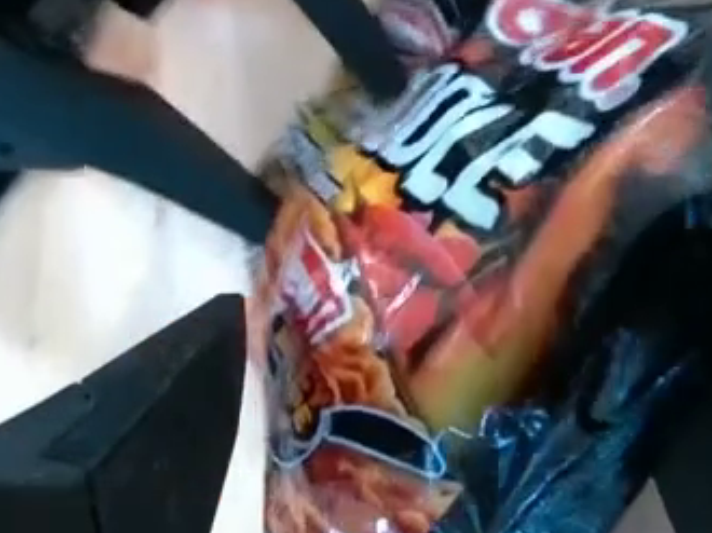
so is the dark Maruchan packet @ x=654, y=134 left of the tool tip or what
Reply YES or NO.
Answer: NO
